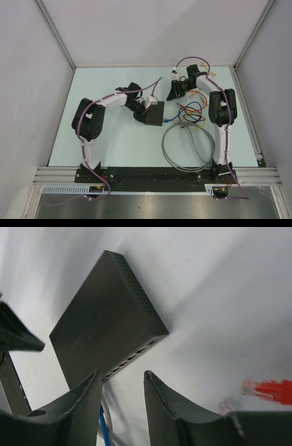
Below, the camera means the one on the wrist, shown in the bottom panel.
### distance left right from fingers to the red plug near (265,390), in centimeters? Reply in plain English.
Centering the tool tip on the red plug near (265,390) calls for a sideways translation of 8.8 cm to the right.

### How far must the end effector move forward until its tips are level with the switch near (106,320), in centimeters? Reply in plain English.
The approach-axis offset between the TCP and the switch near (106,320) is 8.0 cm.

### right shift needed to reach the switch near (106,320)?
No

